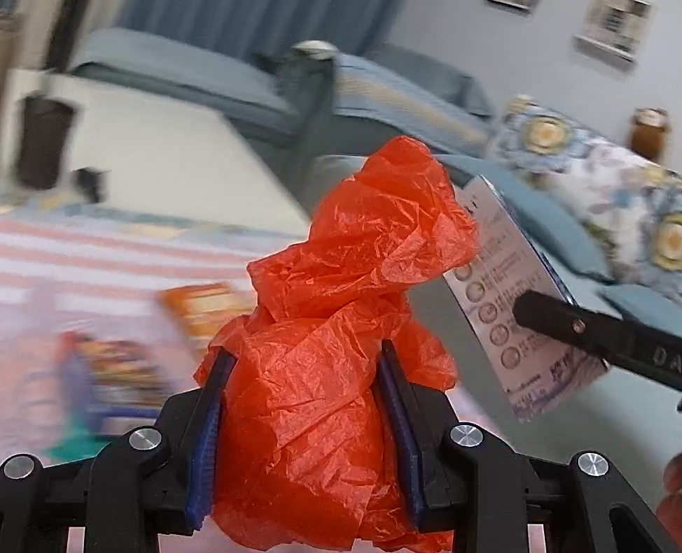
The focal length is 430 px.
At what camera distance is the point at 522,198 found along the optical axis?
1122 mm

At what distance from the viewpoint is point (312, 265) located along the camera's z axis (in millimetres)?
125

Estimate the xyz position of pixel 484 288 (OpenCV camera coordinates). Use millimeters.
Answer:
(77, 7, 224)

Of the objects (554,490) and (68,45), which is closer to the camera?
(554,490)

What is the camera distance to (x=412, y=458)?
7.6cm

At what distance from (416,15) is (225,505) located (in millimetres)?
2662

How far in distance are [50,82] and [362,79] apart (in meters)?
0.824

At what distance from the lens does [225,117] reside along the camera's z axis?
1175 mm

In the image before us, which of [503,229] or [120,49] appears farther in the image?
[120,49]

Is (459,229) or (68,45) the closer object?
(459,229)

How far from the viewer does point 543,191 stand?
1.218 meters

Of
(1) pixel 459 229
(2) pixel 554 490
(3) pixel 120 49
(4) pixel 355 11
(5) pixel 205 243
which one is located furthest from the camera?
(4) pixel 355 11

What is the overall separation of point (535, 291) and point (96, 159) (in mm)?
563

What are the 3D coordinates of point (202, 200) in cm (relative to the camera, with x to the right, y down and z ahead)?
(-18.6, -10.1, 55.2)

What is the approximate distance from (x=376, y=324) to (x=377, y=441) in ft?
0.111

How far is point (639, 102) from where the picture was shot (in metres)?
1.244

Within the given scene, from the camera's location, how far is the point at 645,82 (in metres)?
1.214

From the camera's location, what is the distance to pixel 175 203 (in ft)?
1.670

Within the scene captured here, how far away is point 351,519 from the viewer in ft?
0.266

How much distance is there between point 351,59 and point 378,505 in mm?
1265

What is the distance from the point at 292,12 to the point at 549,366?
2366 mm

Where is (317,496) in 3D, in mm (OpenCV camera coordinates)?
(-4, 46, 81)

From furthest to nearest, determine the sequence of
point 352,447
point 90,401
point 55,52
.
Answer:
point 55,52 > point 90,401 > point 352,447
